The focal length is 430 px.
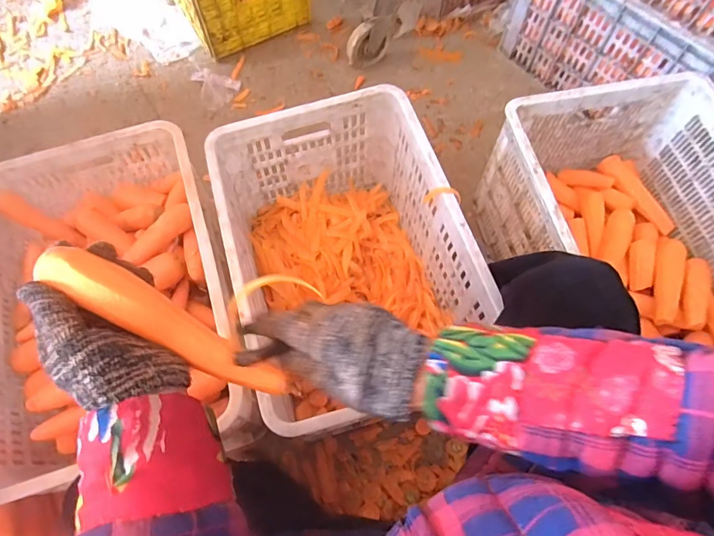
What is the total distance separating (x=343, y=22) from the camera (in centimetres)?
124.1

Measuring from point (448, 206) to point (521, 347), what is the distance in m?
0.414

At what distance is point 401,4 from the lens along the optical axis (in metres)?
1.222

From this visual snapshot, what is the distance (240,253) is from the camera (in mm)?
658

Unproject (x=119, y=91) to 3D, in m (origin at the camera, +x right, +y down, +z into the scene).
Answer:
(-0.641, -0.472, 1.148)

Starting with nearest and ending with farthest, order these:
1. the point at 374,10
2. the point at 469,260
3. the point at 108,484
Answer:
the point at 108,484 < the point at 469,260 < the point at 374,10

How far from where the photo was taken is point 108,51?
121.3 cm

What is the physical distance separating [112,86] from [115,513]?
48.87 inches

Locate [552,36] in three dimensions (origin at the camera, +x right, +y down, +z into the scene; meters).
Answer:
(0.452, -0.535, 1.063)

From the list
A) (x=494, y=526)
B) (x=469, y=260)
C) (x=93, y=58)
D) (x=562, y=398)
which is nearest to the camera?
(x=494, y=526)

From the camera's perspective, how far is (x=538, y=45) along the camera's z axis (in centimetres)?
110.4

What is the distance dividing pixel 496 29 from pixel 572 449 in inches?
49.16

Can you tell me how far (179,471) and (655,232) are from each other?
94.5 cm

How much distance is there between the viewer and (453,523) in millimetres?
230

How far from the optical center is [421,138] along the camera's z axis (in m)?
0.723

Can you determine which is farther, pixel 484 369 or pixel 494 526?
pixel 484 369

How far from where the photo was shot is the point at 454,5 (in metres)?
1.214

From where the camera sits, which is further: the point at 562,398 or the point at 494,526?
the point at 562,398

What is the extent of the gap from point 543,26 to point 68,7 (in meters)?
1.338

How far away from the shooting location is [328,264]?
0.834 m

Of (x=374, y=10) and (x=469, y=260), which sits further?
(x=374, y=10)

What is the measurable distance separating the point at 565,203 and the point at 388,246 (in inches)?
14.48

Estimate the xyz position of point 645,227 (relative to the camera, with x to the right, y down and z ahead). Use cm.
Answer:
(56.6, -7.7, 89.9)
